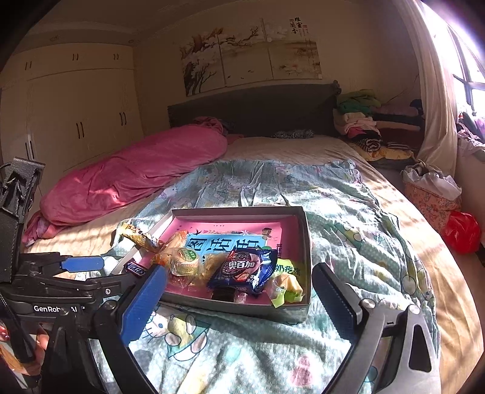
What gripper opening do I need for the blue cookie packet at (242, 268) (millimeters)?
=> 64 millimeters
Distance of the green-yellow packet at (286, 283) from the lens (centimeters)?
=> 19.6 centimeters
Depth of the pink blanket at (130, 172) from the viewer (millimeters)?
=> 668 millimeters
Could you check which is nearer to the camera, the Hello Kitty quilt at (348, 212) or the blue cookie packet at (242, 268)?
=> the blue cookie packet
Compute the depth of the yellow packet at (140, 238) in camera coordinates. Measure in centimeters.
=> 30.7 centimeters
